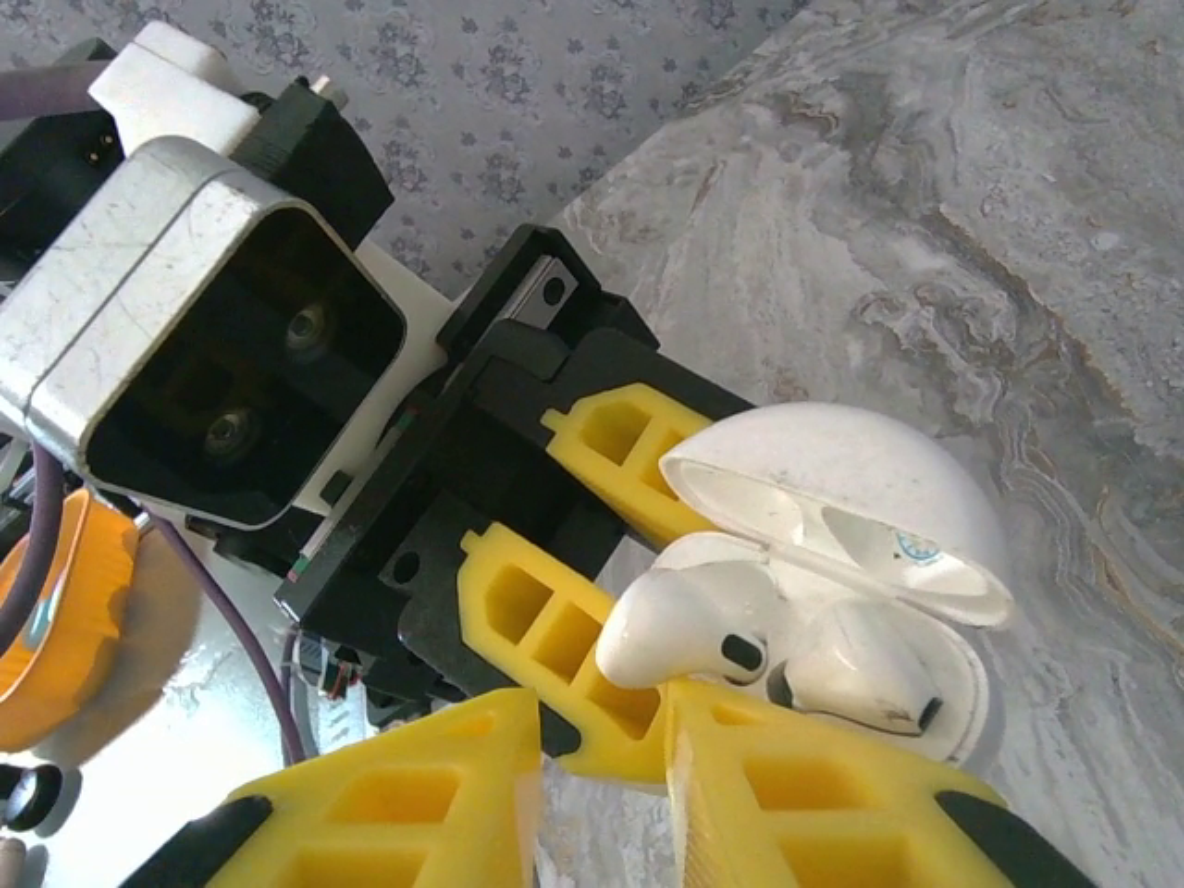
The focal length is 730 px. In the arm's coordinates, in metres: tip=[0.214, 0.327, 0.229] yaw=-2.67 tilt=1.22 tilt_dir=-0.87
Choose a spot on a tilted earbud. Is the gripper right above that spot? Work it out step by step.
Tilted earbud: pixel (676, 626)
Going straight down, the gripper lands at: (663, 752)
Error right in the image ≈ 0.013 m
Error up in the image ≈ 0.008 m
Image right, in the arm's axes = (cos(yaw), sin(yaw)) = (cos(-2.67), sin(-2.67)) = (-0.891, -0.454)
Image up, in the arm's axes = (-sin(yaw), cos(yaw)) = (0.454, -0.891)
Move = error right × image right + error up × image up = 0.013 × (-0.891, -0.454) + 0.008 × (0.454, -0.891) = (-0.008, -0.013) m
New position = tip + move = (0.214, 0.327) + (-0.008, -0.013) = (0.206, 0.314) m
Distance to move = √((-0.008)² + (-0.013)²) = 0.015 m
Lined up (within 0.02 m)? 0.015 < 0.02, so yes
